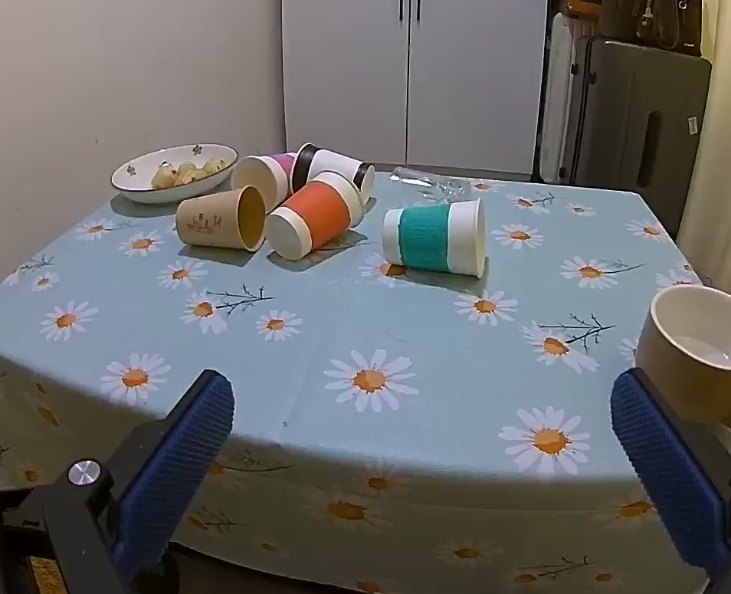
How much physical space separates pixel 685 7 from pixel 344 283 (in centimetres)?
123.3

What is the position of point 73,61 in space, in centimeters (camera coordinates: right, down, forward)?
(-62.0, -45.4, 74.3)

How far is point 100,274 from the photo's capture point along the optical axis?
1.524ft

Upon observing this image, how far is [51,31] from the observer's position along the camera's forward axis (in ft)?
2.142

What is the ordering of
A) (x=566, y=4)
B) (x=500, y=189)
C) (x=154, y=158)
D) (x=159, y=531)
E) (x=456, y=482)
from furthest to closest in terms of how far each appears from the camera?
(x=566, y=4)
(x=154, y=158)
(x=500, y=189)
(x=456, y=482)
(x=159, y=531)

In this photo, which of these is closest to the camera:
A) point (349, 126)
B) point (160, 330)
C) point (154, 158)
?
point (160, 330)

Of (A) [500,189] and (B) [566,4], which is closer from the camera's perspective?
(A) [500,189]

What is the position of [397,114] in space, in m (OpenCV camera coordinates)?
(0.113, -0.692, 1.695)

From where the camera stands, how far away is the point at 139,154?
1.044m

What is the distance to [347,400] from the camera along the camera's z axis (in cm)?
32.1

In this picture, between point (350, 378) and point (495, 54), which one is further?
point (495, 54)

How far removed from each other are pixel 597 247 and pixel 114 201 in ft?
2.196

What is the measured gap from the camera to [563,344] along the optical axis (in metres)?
0.355

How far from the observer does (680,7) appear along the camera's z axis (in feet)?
2.854

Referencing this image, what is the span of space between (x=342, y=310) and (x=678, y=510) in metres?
0.349

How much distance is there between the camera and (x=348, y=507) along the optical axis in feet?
1.008

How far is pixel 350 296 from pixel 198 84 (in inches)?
43.96

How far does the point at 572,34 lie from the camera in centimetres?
120.9

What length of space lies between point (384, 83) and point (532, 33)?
58.5 cm

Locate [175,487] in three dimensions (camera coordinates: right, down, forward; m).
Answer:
(-0.039, 0.039, 0.085)

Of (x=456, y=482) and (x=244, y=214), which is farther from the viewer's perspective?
(x=244, y=214)

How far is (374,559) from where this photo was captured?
35.4cm

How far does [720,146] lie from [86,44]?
5.202ft
